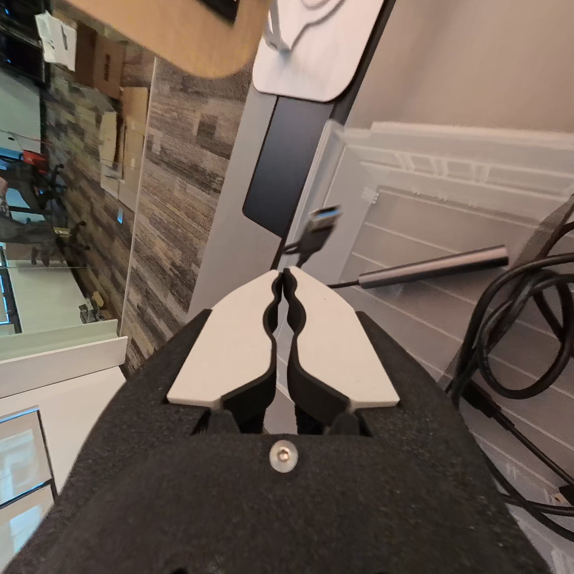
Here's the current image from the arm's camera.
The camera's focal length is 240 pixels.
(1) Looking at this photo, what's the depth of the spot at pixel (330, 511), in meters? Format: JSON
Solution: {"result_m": 0.04}
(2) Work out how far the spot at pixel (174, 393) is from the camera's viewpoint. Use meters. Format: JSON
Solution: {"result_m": 0.06}
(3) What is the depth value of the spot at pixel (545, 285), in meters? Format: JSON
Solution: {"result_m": 0.12}
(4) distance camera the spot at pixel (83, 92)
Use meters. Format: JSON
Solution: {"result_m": 3.09}
